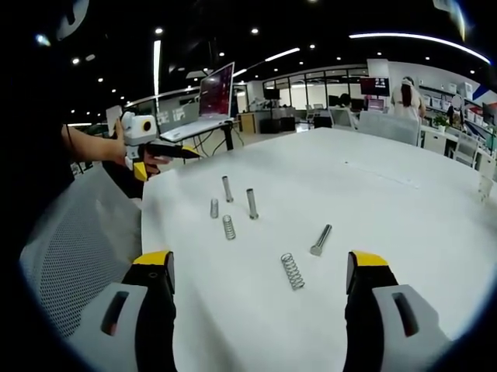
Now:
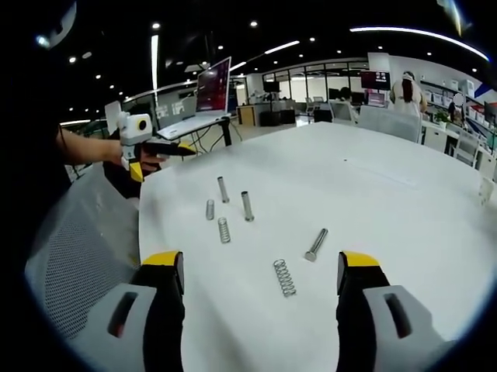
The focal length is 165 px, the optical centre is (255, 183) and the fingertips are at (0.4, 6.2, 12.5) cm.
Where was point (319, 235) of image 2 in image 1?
[324, 230]
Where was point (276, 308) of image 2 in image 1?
[284, 301]
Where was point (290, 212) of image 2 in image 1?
[293, 210]
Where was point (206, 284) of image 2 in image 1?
[210, 280]
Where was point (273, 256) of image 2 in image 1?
[279, 251]
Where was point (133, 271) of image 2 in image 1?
[127, 270]
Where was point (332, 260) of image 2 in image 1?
[337, 255]
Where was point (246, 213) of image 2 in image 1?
[251, 211]
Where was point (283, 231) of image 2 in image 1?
[287, 227]
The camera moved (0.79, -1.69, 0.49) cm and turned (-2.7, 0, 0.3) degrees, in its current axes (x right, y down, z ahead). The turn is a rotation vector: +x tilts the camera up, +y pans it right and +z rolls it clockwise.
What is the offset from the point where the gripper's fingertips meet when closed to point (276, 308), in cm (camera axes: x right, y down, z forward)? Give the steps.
Match in image 1: (284, 301)
Lens distortion: too large to triangulate
Estimated depth ≈ 14.5 cm
Right of the camera ≈ 2.4 cm
Down from the camera ≈ 14.1 cm
From the fingertips = (right, down, depth) − fingertips = (2.4, 14.1, 14.5) − (0.4, 6.2, 12.5) = (2.0, 7.9, 2.0) cm
Would closing now pinch that exact spot? no
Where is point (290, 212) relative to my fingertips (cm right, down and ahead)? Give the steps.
Match in image 1: (293, 210)
Lens distortion: small
Corrected for the turn = (293, 210) rotated by (2.7, 0, -0.3) degrees = (293, 202)
Parallax in y = 202 − 212 = -10 px
Pixels from centre = 202 − 183 = 19 px
Depth = (focal length × move down − pixels from centre × move ahead) / parallax = (165 × (-1.69) − 19 × 0.49) / (-10) = (-278.85 − 9.31) / (-10) = -288.16 / (-10) = 28.8 cm
Right of the camera ≈ 6.2 cm
Down from the camera ≈ 5.3 cm
From the fingertips = (right, down, depth) − fingertips = (6.2, 5.3, 28.8) − (0.4, 6.2, 12.5) = (5.8, -0.9, 16.3) cm
Would closing now pinch that exact spot? no
